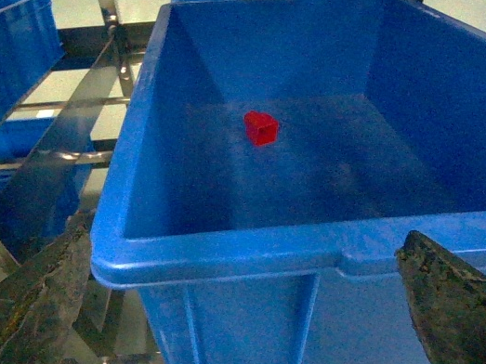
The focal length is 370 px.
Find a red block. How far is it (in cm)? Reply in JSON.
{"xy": [262, 126], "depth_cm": 52.0}
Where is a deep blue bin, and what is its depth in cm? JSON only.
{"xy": [256, 252], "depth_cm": 15.6}
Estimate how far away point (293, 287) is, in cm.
18.3
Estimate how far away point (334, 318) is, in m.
0.196
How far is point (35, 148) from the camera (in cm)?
47.9
